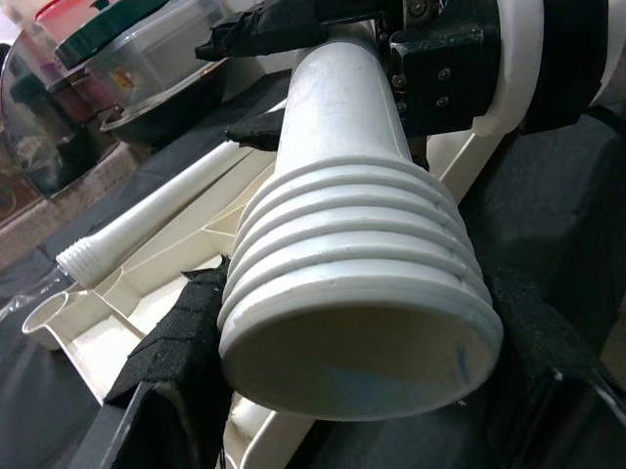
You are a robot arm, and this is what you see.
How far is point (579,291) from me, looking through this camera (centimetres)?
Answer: 21.5
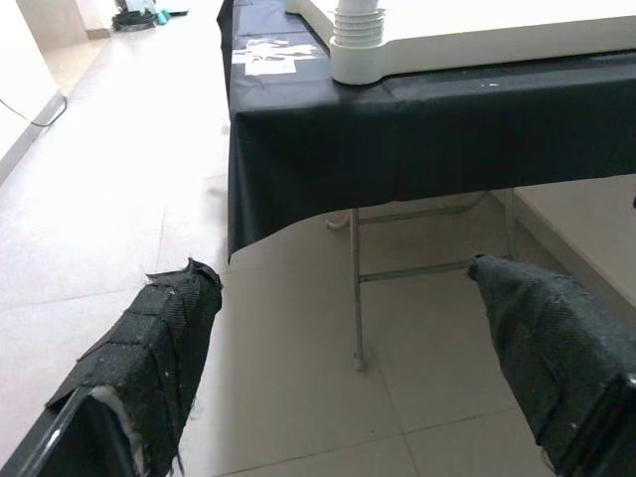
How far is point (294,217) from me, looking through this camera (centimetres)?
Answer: 39.4
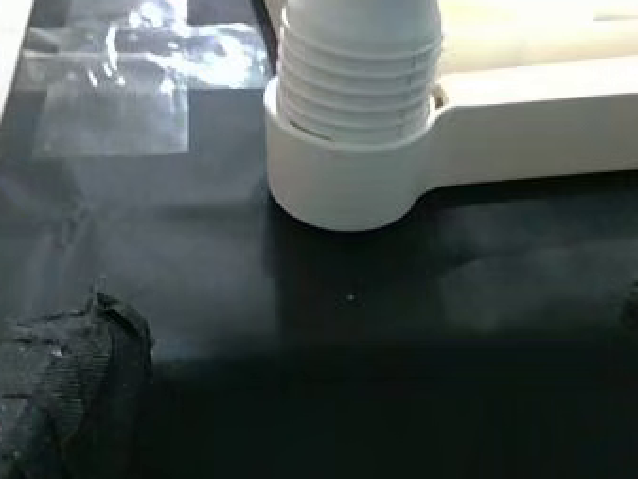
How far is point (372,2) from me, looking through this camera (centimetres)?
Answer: 20.1
